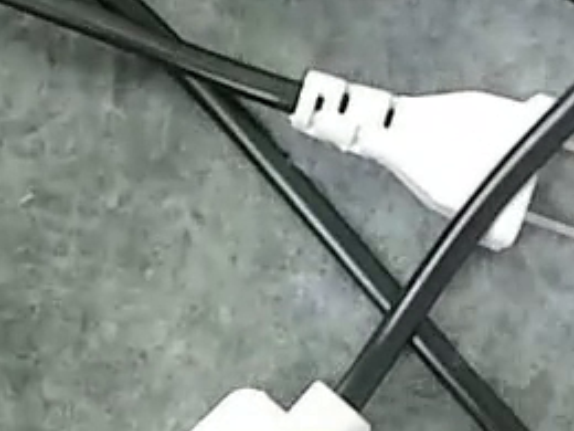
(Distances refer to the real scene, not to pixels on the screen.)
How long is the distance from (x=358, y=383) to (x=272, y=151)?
0.119 ft

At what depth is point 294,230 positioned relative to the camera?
150mm

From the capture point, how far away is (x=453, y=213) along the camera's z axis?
0.148 metres

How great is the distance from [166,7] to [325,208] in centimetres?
3.8

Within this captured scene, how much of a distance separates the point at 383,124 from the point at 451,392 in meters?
0.041

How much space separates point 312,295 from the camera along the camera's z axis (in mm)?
150

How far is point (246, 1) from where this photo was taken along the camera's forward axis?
15.0 centimetres

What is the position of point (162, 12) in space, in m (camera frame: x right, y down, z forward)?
(-0.018, -0.030, 0.150)

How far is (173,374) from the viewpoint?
150mm

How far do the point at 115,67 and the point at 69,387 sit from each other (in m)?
0.049

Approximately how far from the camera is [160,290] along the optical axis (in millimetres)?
150

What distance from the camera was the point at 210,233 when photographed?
0.493 feet

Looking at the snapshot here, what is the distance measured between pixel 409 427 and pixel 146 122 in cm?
6.1

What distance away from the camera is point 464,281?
0.149 m

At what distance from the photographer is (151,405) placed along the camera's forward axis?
0.150m

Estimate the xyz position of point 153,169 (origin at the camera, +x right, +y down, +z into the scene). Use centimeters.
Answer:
(-2.0, -0.7, 15.0)

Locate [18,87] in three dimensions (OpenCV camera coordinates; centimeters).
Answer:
(-4.0, -1.9, 15.1)

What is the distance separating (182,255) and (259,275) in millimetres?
12
